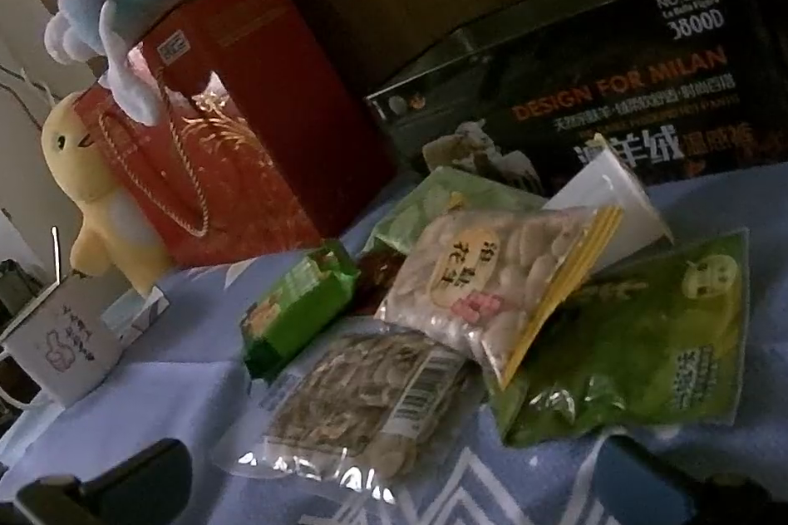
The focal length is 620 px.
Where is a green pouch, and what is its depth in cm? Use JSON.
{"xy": [312, 293], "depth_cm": 28.4}
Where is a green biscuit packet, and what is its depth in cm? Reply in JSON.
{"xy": [645, 345], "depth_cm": 15.9}
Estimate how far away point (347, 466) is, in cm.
19.7
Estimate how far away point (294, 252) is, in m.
0.42
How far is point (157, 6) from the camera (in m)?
0.36
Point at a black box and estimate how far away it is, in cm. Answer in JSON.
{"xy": [658, 53], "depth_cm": 20.6}
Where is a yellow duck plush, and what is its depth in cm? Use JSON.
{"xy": [118, 237], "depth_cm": 55.4}
